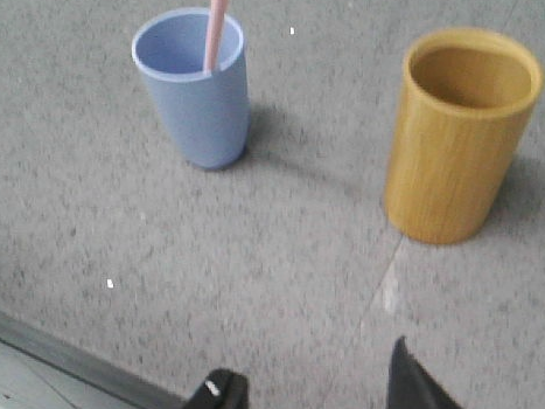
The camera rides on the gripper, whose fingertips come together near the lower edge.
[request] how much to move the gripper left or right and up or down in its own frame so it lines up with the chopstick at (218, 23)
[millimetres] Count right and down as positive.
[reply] -55, -76
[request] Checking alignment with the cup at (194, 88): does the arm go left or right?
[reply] left
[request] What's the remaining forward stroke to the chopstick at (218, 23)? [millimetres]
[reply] 270
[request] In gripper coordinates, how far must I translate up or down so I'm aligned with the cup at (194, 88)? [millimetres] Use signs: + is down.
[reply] -36
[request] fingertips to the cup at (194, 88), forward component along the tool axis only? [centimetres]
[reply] 30.3
